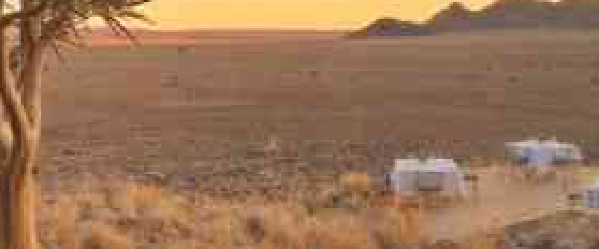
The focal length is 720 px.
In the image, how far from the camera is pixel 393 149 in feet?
57.8

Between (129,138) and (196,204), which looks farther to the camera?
(129,138)

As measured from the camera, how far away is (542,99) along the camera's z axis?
92.1 ft

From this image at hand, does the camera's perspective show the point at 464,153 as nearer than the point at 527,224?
No

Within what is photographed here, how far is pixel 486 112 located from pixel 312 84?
47.0 ft

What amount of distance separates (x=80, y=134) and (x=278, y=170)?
8.95 metres

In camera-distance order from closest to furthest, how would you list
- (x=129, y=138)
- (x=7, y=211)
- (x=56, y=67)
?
(x=7, y=211), (x=129, y=138), (x=56, y=67)

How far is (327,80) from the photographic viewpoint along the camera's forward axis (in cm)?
4052

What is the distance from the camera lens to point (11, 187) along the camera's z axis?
4.83 meters

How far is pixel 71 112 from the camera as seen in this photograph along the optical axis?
2732cm

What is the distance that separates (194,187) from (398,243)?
6.30m

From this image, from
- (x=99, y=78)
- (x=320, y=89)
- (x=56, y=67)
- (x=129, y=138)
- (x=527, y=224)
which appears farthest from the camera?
(x=56, y=67)

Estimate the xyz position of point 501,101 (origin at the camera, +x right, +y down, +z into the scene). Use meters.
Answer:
(8.13, -0.89, 28.00)

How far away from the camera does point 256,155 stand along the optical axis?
56.5 ft

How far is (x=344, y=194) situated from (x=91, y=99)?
71.5 ft

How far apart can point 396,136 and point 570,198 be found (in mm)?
9476

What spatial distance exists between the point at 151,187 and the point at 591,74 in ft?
108

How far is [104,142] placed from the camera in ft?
65.9

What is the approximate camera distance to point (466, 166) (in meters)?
14.7

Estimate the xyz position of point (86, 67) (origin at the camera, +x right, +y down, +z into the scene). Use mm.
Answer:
(-15136, -4214, 54385)

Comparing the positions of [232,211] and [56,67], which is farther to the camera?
[56,67]

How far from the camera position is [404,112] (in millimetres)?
25507

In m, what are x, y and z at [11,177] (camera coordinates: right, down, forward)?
(-1.77, 0.32, 4.81)
